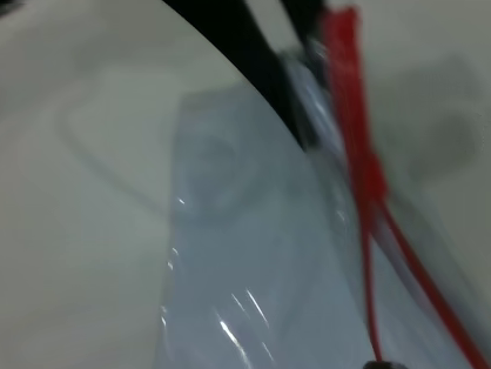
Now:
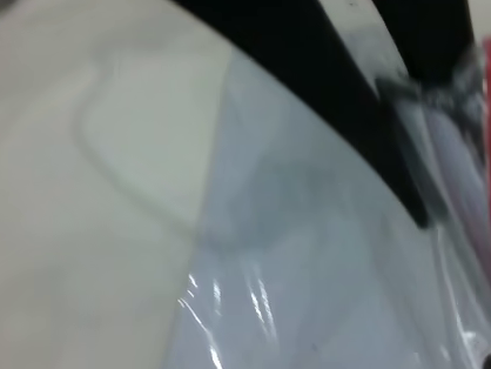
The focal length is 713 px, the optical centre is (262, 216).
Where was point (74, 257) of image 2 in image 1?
[82, 313]
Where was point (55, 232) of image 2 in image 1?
[65, 289]
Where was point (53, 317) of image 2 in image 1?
[61, 368]
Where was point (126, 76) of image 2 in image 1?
[135, 152]
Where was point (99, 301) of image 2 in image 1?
[104, 353]
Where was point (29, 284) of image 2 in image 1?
[39, 337]
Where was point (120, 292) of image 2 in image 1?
[124, 345]
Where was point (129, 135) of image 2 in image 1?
[137, 204]
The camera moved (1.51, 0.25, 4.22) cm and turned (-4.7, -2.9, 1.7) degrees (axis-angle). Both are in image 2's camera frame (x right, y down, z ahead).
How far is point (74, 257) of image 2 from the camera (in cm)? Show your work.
Match in image 1: (82, 313)
Lens distortion: small
Corrected for the turn = (82, 313) rotated by (4.7, 2.9, -1.7) degrees = (123, 258)
Shift in x = 123 - 74 = 49 px
Pixels from centre = 123 - 262 = -139 px
Depth = (focal length * move right - pixels from centre * move ahead) / shift = (713 * 1.51 - (-139) * 4.22) / 49 = (1076.63 - (-586.58)) / 49 = 1663.21 / 49 = 33.9 cm
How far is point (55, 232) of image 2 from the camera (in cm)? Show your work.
Match in image 1: (65, 289)
Lens distortion: small
Corrected for the turn = (65, 289) rotated by (4.7, 2.9, -1.7) degrees = (106, 235)
Shift in x = 106 - 55 = 51 px
Pixels from centre = 106 - 262 = -156 px
Depth = (focal length * move right - pixels from centre * move ahead) / shift = (713 * 1.51 - (-156) * 4.22) / 51 = (1076.63 - (-658.32)) / 51 = 1734.95 / 51 = 34.0 cm
